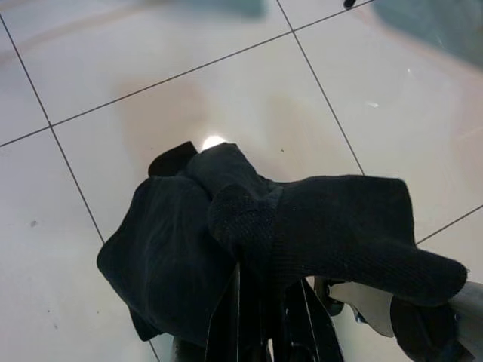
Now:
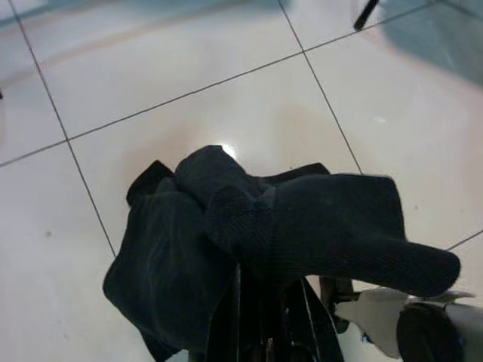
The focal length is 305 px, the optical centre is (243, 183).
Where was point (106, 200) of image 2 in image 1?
[93, 187]
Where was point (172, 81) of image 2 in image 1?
[158, 63]
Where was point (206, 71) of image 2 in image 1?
[193, 52]
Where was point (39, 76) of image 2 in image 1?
[18, 60]
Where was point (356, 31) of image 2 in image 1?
[347, 9]
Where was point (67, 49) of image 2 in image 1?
[46, 31]
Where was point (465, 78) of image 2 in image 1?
[457, 58]
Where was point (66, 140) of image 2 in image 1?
[49, 126]
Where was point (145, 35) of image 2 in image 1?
[128, 15]
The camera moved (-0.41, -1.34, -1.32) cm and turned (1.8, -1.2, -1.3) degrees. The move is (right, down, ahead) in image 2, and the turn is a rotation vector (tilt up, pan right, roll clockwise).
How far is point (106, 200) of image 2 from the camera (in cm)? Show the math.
Match in image 1: (93, 187)
Lens distortion: small
Corrected for the turn = (93, 187) rotated by (-1.8, 1.2, 1.3) degrees = (101, 193)
Disparity in y = 193 − 200 = -7 px, too small to triangulate
Estimated depth ≈ 63.2 cm
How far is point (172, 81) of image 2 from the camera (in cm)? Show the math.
Match in image 1: (158, 63)
Lens distortion: small
Corrected for the turn = (158, 63) rotated by (-1.8, 1.2, 1.3) degrees = (168, 73)
Disparity in y = 73 − 81 = -8 px, too small to triangulate
Estimated depth ≈ 68.8 cm
